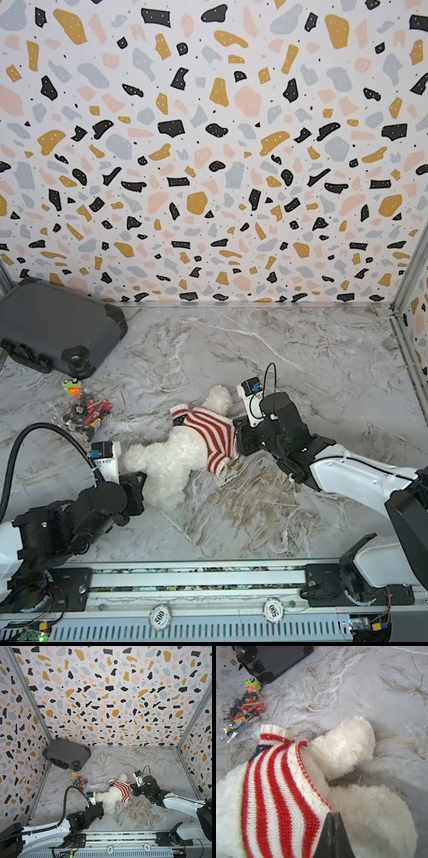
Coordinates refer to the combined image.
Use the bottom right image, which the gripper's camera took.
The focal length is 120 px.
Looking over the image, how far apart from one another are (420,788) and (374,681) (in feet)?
0.72

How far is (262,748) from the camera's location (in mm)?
155

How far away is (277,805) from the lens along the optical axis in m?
0.10

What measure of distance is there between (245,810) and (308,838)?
57 mm

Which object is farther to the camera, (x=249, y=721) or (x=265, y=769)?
(x=249, y=721)

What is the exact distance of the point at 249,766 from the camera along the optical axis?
0.13 m

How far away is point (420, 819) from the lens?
136mm

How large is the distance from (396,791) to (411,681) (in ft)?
0.68

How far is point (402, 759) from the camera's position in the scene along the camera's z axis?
6.69 inches

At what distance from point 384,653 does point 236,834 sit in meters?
0.41

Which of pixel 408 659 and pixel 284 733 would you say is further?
pixel 408 659

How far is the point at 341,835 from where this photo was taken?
0.07 m

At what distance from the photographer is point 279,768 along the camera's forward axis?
0.368 feet

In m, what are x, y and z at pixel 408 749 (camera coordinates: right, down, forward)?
(0.135, -0.003, 0.172)

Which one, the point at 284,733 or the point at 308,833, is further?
the point at 284,733

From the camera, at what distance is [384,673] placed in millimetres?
252

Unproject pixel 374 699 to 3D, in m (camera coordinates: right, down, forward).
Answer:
(0.107, -0.100, 0.232)
